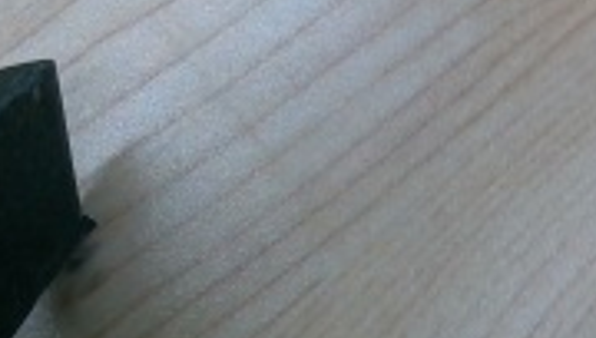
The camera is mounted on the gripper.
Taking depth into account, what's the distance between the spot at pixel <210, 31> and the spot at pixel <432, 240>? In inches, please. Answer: 1.8in
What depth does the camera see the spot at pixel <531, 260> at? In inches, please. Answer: 3.7in
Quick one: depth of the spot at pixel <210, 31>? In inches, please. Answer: 4.3in
